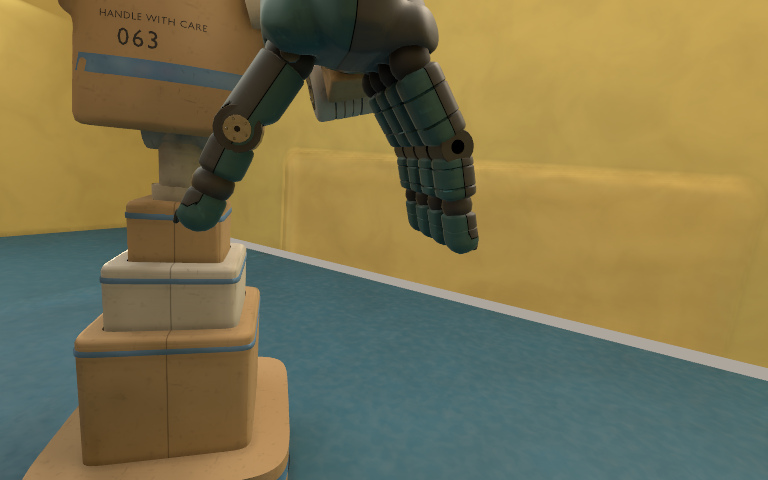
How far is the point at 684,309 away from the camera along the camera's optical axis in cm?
213.3

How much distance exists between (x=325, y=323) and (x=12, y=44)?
137.26 inches

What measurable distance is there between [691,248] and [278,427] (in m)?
2.321

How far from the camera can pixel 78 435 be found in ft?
2.749

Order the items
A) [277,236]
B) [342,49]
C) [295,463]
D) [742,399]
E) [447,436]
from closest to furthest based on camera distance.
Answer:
1. [342,49]
2. [295,463]
3. [447,436]
4. [742,399]
5. [277,236]

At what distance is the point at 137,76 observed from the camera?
684 millimetres

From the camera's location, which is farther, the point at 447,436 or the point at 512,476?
the point at 447,436

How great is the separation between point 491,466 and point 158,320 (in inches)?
39.44

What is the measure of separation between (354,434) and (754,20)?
2.662m

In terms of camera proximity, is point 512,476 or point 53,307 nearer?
point 512,476

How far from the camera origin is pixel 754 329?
1.996m

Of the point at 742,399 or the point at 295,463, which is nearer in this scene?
the point at 295,463

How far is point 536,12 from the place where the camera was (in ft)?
7.630

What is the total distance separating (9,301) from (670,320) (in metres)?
3.596

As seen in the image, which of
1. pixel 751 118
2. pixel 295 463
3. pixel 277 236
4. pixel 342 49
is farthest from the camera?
pixel 277 236

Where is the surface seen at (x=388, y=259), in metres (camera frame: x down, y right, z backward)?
(0.158, 0.036, -3.045)

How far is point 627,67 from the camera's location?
7.002ft

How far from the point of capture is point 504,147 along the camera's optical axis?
2.509 m

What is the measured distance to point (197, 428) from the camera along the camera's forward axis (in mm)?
803

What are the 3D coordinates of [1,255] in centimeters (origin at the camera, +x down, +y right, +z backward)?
(11.0, -271.3, -266.8)

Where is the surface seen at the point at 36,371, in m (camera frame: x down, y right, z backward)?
(0.482, -1.274, -1.379)

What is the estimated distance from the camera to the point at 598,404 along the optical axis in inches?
59.22

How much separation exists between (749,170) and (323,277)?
259.6cm
